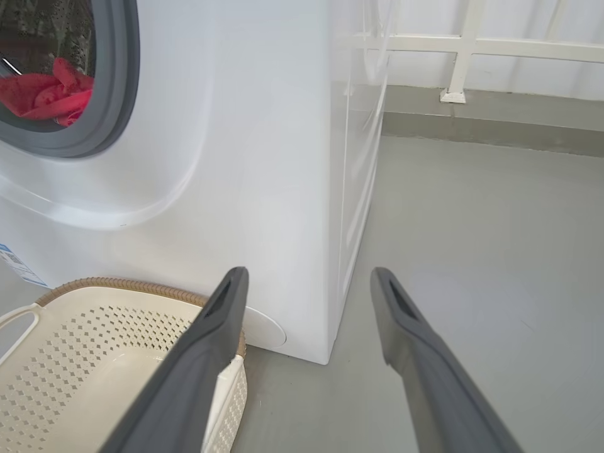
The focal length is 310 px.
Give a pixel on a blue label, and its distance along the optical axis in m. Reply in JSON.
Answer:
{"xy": [0, 245], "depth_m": 0.486}

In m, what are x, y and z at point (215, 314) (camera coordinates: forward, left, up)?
(0.082, 0.024, -0.024)

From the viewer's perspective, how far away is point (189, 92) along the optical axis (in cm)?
22.9

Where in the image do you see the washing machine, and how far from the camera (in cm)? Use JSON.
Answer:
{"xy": [249, 158], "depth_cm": 22.8}

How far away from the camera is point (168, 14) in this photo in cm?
20.0

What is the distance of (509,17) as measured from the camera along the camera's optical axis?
936 mm

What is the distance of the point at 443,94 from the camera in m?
1.022

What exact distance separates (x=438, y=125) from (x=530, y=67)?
1.290 feet

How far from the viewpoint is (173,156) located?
271mm

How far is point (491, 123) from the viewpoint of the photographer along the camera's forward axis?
0.905 m

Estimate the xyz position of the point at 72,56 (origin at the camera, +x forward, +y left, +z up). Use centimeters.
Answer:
(54.9, 40.6, 30.0)

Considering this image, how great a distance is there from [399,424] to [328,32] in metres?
0.435

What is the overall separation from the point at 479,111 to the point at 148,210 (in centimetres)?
98.7

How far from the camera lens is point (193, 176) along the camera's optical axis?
10.10 inches

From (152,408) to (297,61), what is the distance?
6.97 inches

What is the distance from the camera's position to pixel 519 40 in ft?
2.900

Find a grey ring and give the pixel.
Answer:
[118,94]

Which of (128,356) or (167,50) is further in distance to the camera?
(128,356)

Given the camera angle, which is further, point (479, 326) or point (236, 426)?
point (479, 326)

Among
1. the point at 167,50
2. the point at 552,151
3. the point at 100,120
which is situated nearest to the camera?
the point at 167,50
